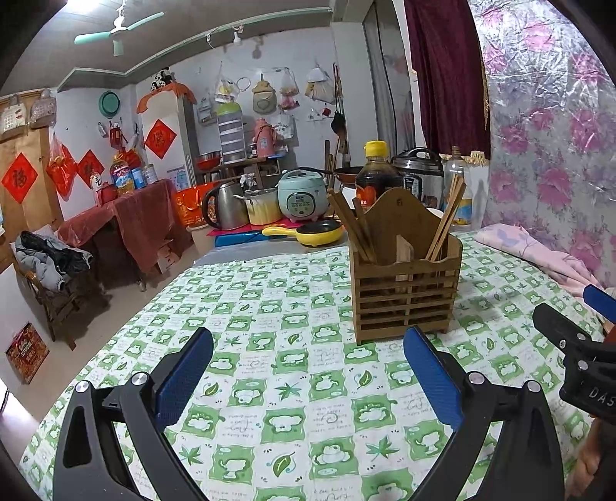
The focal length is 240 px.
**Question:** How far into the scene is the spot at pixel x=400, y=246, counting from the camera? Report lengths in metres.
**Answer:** About 0.296 metres.

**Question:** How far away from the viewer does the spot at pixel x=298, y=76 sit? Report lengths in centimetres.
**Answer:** It's 187.1 centimetres away.

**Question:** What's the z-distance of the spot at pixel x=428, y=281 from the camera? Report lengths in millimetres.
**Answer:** Looks like 270 millimetres.

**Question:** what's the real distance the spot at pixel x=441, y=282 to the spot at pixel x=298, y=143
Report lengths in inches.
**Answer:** 92.8 inches

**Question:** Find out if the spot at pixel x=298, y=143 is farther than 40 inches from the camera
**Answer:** Yes

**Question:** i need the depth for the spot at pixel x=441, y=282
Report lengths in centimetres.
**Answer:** The spot at pixel x=441, y=282 sits about 26.9 centimetres away.

